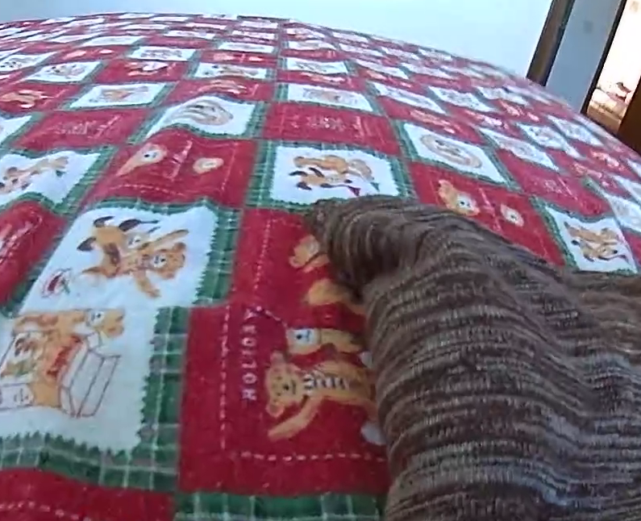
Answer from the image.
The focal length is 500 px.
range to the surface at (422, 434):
4.6 in
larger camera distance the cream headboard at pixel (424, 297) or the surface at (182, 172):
no cream headboard in this image
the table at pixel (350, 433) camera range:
table not visible
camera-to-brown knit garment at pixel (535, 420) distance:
4.6 in
